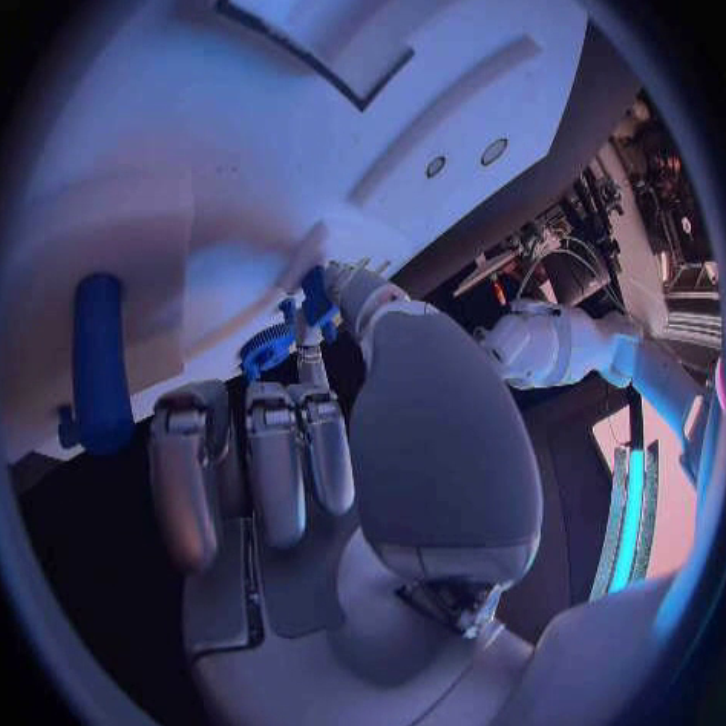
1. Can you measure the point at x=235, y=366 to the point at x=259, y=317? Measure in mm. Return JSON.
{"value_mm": 91}
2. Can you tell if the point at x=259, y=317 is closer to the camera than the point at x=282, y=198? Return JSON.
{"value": false}
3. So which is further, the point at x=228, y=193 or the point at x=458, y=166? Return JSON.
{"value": "point at x=458, y=166"}
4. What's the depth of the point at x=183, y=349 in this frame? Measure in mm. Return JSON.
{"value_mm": 103}
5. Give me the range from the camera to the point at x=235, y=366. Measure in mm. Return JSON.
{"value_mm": 205}
